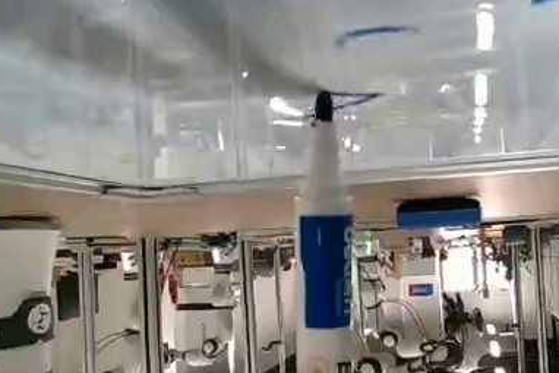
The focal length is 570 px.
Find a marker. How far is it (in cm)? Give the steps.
Position in the image: (324, 224)
Opposite edges: (302, 326), (349, 326)
Apparent size = 349 - 302 = 47 px
Physical size ≈ 1.1 cm
Depth = focal length * physical size / apparent size = 570 * 1.1 / 47 = 13.3 cm
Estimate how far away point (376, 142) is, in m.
0.23
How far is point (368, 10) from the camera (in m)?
0.09
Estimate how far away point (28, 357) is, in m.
0.67
